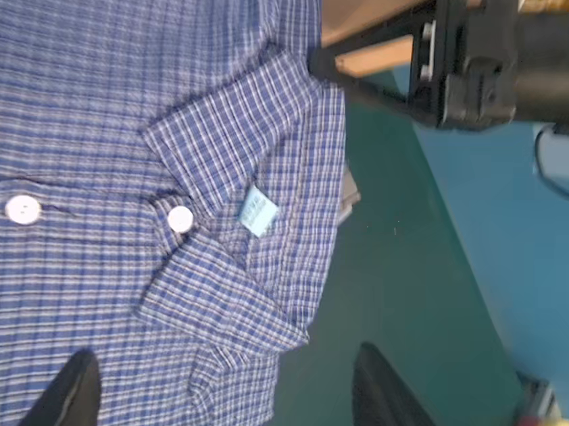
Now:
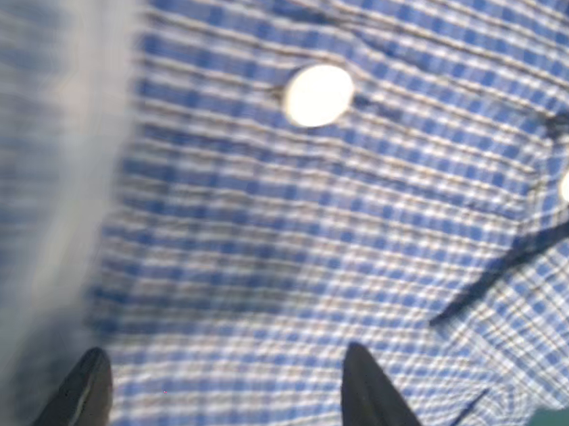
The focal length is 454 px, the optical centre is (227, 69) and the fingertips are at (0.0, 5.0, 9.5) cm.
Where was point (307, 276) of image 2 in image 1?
[49, 296]
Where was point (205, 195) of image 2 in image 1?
out of view
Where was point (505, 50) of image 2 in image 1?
[116, 171]
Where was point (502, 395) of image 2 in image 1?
[210, 352]
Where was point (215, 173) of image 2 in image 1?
out of view
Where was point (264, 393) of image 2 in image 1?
[46, 371]
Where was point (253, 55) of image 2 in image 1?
out of view
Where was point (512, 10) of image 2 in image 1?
[116, 153]
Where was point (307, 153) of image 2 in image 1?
[27, 235]
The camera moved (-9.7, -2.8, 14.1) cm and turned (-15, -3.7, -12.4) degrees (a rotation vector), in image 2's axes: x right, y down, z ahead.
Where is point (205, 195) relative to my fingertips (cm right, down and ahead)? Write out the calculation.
In image 1: out of view, so can't triangulate
Depth ≈ 9.8 cm
Right of the camera ≈ -0.5 cm
Down from the camera ≈ 2.5 cm
From the fingertips = (right, down, depth) - fingertips = (-0.5, 2.5, 9.8) - (0.0, 5.0, 9.5) = (-0.5, -2.5, 0.3) cm
Between the fingers? no
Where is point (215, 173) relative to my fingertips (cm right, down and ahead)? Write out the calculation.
In image 1: out of view, so can't triangulate
Depth ≈ 9.7 cm
Right of the camera = (x - centre x) · depth / focal length = (215 - 227) · 9.7 / 454 = -0.3 cm
Down from the camera = (y - centre y) · depth / focal length = (173 - 69) · 9.7 / 454 = 2.2 cm
From the fingertips = (right, down, depth) - fingertips = (-0.3, 2.2, 9.7) - (0.0, 5.0, 9.5) = (-0.3, -2.8, 0.2) cm
Between the fingers? no
